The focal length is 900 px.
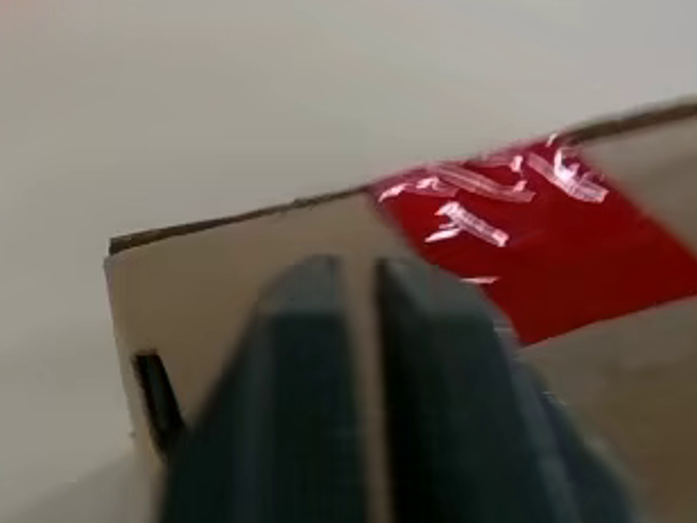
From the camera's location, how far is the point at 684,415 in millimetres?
118

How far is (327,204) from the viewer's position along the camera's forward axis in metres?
0.16

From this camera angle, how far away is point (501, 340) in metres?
0.08

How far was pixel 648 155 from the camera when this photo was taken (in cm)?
16.9

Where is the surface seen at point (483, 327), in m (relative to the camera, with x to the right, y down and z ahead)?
(0.012, 0.006, 0.079)

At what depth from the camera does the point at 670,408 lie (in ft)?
0.39

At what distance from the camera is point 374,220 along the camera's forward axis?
0.15 m

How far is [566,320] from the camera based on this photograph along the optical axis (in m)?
0.13

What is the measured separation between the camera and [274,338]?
0.07 meters

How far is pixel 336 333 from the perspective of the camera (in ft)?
0.24
